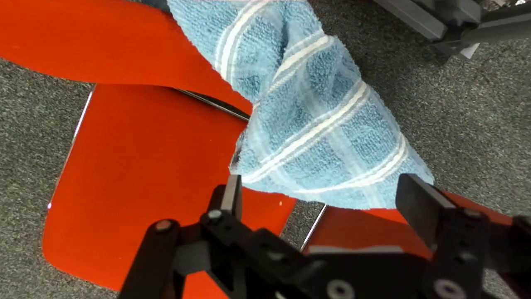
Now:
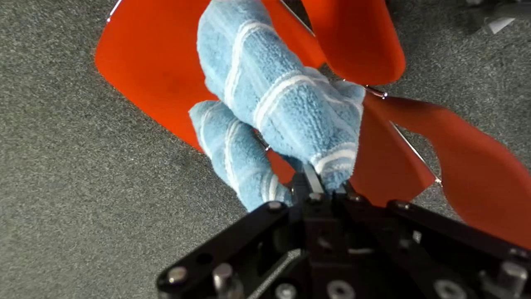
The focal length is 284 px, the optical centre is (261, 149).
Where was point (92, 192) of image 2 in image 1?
out of view
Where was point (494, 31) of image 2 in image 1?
[468, 56]
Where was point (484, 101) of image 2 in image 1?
[487, 120]
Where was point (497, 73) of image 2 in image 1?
[487, 90]
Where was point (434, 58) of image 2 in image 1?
[418, 98]
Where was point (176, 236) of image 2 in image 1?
out of view
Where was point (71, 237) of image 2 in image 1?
out of view
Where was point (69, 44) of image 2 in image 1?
[32, 213]
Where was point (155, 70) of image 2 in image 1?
[120, 244]
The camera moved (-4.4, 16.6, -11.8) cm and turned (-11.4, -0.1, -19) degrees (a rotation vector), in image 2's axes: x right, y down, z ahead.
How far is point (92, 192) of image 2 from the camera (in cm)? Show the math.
Same point in image 1: out of view, so can't triangulate
Estimated depth ≈ 140.2 cm
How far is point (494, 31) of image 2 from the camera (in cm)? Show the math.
Same point in image 1: (468, 56)
Lens distortion: small
Corrected for the turn = (468, 56) rotated by (11.4, 0.1, 19) degrees = (512, 70)
Disparity in y = 70 - 31 = 39 px
Pixels from centre = 70 - 149 = -79 px
Depth = (focal length * move down - pixels from centre * move ahead) / disparity = (284 * 16.6 - (-79) * (-11.8)) / 39 = (4714.4 - 932.2) / 39 = 3782.2 / 39 = 97.0 cm
